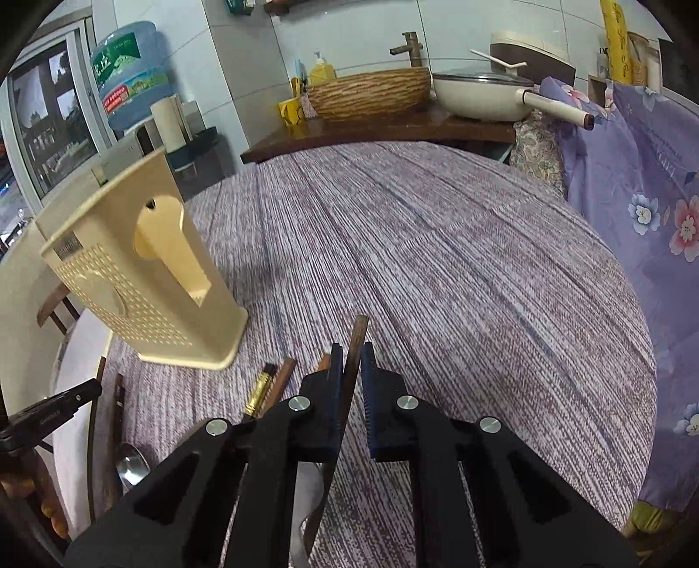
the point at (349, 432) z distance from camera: 5.5 inches.
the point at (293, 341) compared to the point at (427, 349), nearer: The point at (427, 349).
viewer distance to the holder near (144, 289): 4.8 inches.
